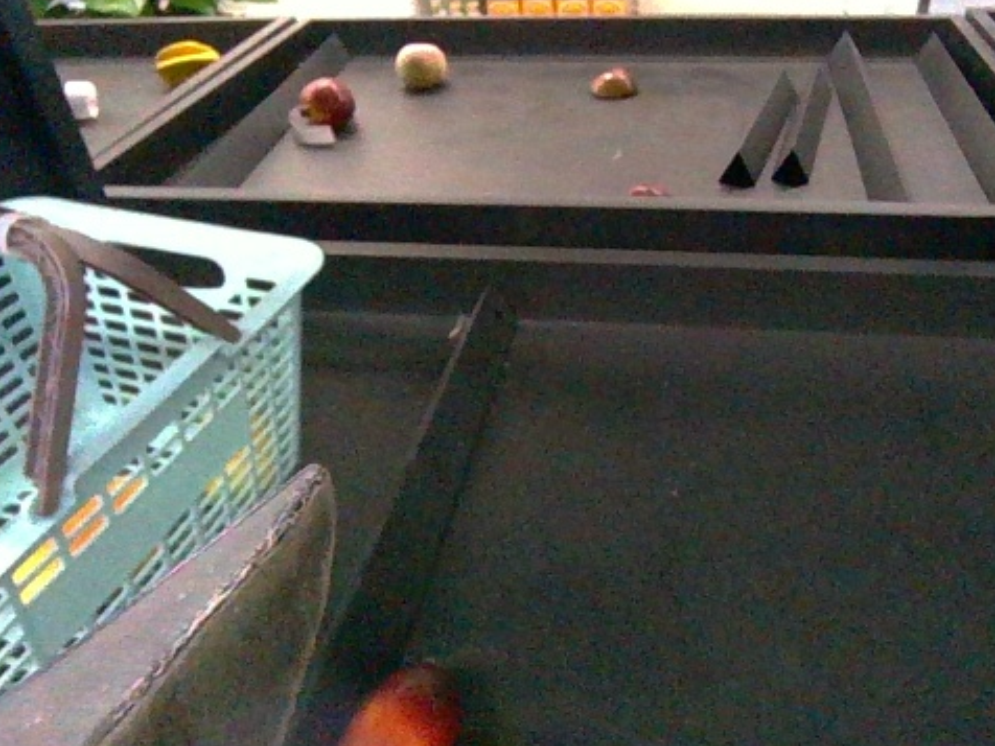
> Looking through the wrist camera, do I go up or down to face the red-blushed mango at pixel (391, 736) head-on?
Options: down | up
down
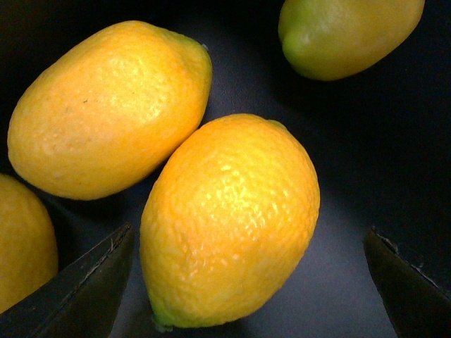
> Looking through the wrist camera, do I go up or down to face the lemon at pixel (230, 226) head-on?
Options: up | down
up
